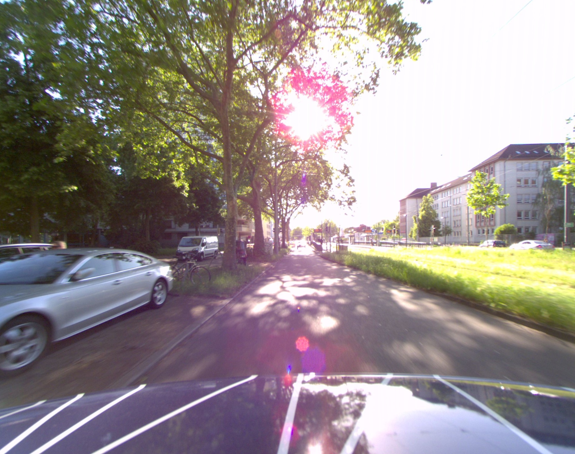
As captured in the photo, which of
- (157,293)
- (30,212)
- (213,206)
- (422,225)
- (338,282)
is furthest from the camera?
(422,225)

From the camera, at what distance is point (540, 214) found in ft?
147

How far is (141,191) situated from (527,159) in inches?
2647

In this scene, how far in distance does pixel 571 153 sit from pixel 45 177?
29789mm

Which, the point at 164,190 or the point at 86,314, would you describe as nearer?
the point at 86,314

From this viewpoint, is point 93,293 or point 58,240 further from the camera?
point 58,240

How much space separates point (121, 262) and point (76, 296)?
1176 mm

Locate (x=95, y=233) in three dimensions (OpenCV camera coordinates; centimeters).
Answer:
(-2642, 98, 3833)

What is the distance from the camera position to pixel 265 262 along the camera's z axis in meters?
18.5

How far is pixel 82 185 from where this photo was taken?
20.5 metres

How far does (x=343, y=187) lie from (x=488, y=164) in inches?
1968

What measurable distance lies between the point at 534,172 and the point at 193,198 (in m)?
63.4

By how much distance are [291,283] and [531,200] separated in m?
63.3

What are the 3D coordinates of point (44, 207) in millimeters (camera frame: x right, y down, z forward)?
(-15983, -1247, 18536)

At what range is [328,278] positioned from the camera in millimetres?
10950

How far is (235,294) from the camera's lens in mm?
7939

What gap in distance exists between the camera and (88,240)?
38.2m

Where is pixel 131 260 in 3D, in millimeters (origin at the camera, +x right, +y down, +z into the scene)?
(-3084, 694, 5445)

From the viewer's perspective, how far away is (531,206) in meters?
50.0

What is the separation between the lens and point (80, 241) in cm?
4334

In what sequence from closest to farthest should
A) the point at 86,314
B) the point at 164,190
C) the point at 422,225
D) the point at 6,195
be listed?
1. the point at 86,314
2. the point at 6,195
3. the point at 164,190
4. the point at 422,225

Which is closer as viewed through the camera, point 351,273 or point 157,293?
point 157,293

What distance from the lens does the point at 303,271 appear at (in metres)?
13.8
